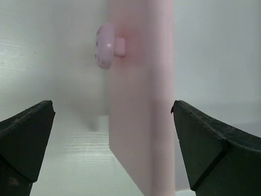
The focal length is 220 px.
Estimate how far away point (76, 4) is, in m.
0.376
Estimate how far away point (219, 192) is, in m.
0.083
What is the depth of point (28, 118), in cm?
11.1
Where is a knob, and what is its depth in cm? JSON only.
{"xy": [105, 46], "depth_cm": 23.5}
